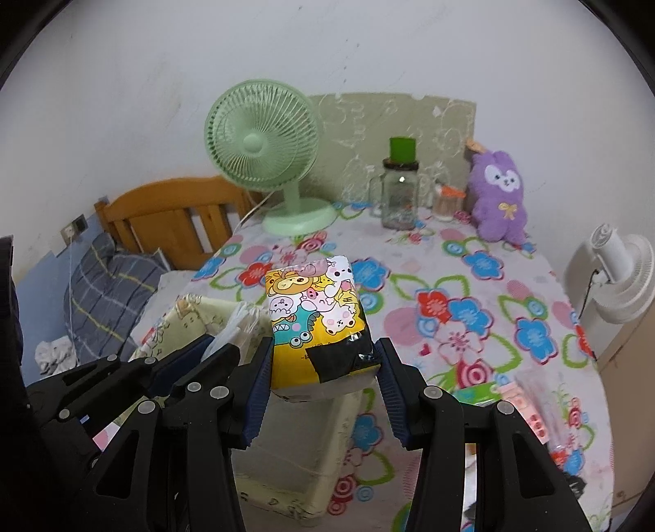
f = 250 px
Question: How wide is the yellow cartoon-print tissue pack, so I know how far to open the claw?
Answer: around 4.4 cm

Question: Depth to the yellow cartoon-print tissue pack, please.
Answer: around 10.7 cm

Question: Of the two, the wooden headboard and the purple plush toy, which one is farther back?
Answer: the wooden headboard

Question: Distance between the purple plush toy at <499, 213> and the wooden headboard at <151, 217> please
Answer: around 109.9 cm

